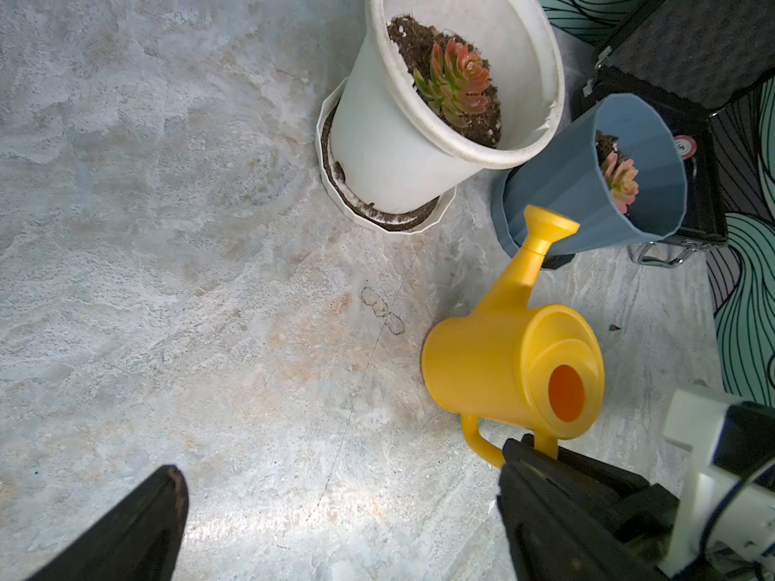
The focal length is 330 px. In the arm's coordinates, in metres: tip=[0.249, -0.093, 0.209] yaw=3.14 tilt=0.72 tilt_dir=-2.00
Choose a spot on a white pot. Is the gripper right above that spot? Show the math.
White pot: pixel (402, 156)
Going straight down, the gripper lands at: (263, 398)
Gap right in the picture ~ 0.084 m
Gap up in the picture ~ 0.172 m
Picture right, in the arm's axes = (cos(yaw), sin(yaw)) = (cos(3.14), sin(3.14)) = (-1.000, 0.002)
Picture up, in the arm's axes = (-sin(yaw), cos(yaw)) = (-0.002, -1.000)
Move = gap right * picture right + gap up * picture up = 0.084 * (-1.000, 0.002) + 0.172 * (-0.002, -1.000) = (-0.084, -0.172) m
Goal = tip + move = (0.249, -0.093) + (-0.084, -0.172) = (0.165, -0.265) m
Length of the move = sqrt((-0.084)**2 + (-0.172)**2) = 0.191 m
Lined up (within 0.02 m)? 0.191 >= 0.02, so no
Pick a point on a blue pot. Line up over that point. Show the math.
Blue pot: pixel (560, 182)
Going straight down, the gripper lands at: (263, 398)
Gap right in the picture ~ 0.270 m
Gap up in the picture ~ 0.191 m
Picture right, in the arm's axes = (cos(yaw), sin(yaw)) = (cos(3.14), sin(3.14)) = (-1.000, 0.002)
Picture up, in the arm's axes = (-sin(yaw), cos(yaw)) = (-0.002, -1.000)
Move = gap right * picture right + gap up * picture up = 0.270 * (-1.000, 0.002) + 0.191 * (-0.002, -1.000) = (-0.270, -0.190) m
Goal = tip + move = (0.249, -0.093) + (-0.270, -0.190) = (-0.021, -0.283) m
Length of the move = sqrt((-0.270)**2 + (-0.190)**2) = 0.330 m
Lined up before the move (within 0.02 m)? 0.330 >= 0.02, so no
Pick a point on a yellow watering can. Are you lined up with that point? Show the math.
Yellow watering can: pixel (511, 364)
Going straight down, the gripper lands at: (263, 398)
Gap right in the picture ~ 0.162 m
Gap up in the picture ~ 0.027 m
Picture right, in the arm's axes = (cos(yaw), sin(yaw)) = (cos(3.14), sin(3.14)) = (-1.000, 0.002)
Picture up, in the arm's axes = (-sin(yaw), cos(yaw)) = (-0.002, -1.000)
Move = gap right * picture right + gap up * picture up = 0.162 * (-1.000, 0.002) + 0.027 * (-0.002, -1.000) = (-0.162, -0.027) m
Goal = tip + move = (0.249, -0.093) + (-0.162, -0.027) = (0.087, -0.120) m
Length of the move = sqrt((-0.162)**2 + (-0.027)**2) = 0.164 m
Lined up (within 0.02 m)? 0.164 >= 0.02, so no
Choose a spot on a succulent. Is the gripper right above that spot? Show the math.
Succulent: pixel (460, 79)
Going straight down, the gripper lands at: (263, 398)
Gap right in the picture ~ 0.127 m
Gap up in the picture ~ 0.232 m
Picture right, in the arm's axes = (cos(yaw), sin(yaw)) = (cos(3.14), sin(3.14)) = (-1.000, 0.002)
Picture up, in the arm's axes = (-sin(yaw), cos(yaw)) = (-0.002, -1.000)
Move = gap right * picture right + gap up * picture up = 0.127 * (-1.000, 0.002) + 0.232 * (-0.002, -1.000) = (-0.127, -0.232) m
Goal = tip + move = (0.249, -0.093) + (-0.127, -0.232) = (0.122, -0.325) m
Length of the move = sqrt((-0.127)**2 + (-0.232)**2) = 0.264 m
Lined up (within 0.02 m)? 0.264 >= 0.02, so no
